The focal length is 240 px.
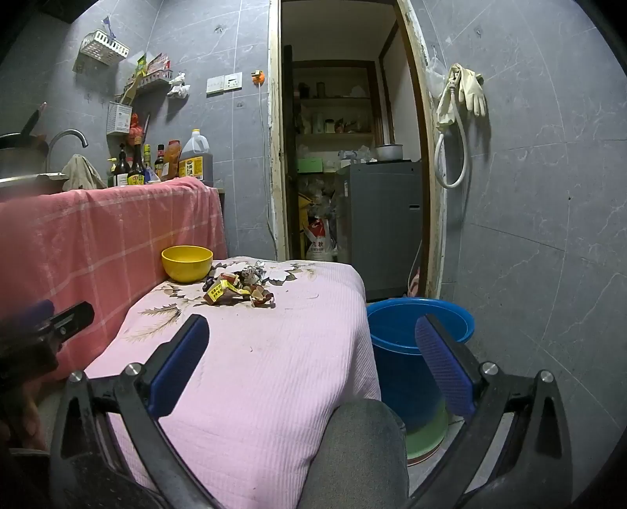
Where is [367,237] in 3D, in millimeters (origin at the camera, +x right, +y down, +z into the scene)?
(339, -65, 1364)

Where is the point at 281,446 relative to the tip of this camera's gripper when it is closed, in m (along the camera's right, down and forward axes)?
(-0.027, 0.149, 0.040)

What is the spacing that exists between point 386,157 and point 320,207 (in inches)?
28.14

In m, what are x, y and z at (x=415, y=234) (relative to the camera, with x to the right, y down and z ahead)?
(0.646, -0.087, 1.362)

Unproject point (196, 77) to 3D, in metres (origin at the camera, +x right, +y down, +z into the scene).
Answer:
(-0.537, -0.816, 0.836)

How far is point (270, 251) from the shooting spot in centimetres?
102.1

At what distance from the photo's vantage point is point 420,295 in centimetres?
115.9

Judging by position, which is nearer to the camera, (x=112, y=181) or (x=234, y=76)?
(x=112, y=181)

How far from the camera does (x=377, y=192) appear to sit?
130.9 cm

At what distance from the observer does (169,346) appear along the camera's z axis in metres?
0.077

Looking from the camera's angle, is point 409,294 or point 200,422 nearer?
point 200,422

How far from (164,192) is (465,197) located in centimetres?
113.7

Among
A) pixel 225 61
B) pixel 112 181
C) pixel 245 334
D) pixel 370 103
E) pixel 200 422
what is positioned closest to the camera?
pixel 200 422

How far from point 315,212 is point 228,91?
124.4 cm

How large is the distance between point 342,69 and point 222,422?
104.89 inches

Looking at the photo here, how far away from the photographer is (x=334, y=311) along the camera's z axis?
38.2 cm

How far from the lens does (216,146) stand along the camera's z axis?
0.919m

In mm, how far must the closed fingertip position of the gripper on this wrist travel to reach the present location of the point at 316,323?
235

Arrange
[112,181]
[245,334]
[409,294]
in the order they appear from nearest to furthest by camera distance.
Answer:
1. [245,334]
2. [112,181]
3. [409,294]

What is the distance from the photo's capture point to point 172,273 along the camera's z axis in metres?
0.512

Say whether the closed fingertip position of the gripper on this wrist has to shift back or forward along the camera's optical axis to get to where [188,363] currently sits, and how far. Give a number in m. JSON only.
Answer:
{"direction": "back", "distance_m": 0.046}

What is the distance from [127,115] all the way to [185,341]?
1.228 metres

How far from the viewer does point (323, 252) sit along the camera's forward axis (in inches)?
76.40

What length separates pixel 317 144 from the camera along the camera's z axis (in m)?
2.159

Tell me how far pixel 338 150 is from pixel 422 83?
4.499 feet

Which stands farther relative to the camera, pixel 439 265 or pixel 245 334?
pixel 439 265

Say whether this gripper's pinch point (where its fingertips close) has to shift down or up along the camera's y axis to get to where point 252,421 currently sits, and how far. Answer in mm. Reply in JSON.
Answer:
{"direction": "down", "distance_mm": 133}
